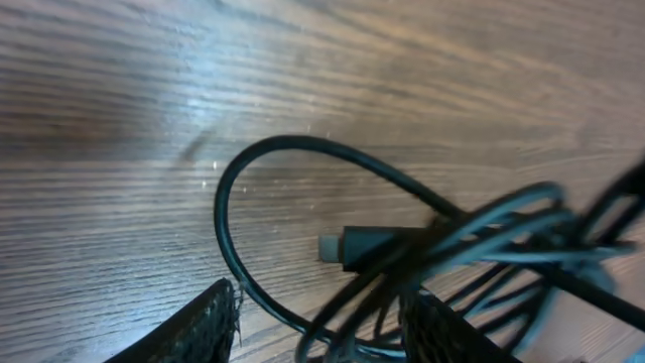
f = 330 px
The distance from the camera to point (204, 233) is 6 in.
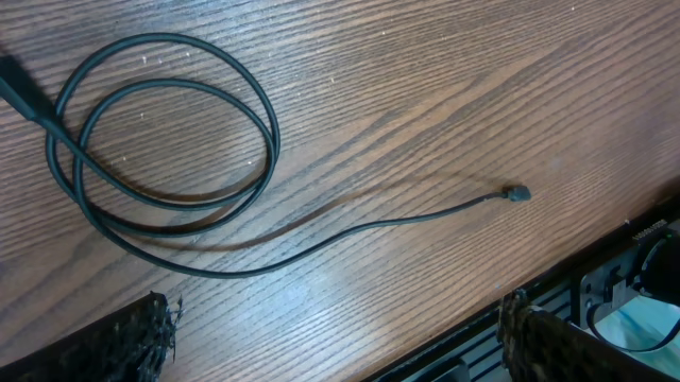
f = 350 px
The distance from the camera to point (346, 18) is 8 in.
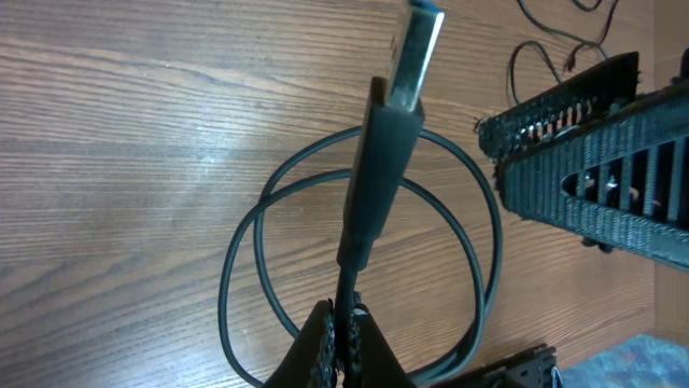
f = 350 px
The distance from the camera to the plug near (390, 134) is 3 in.
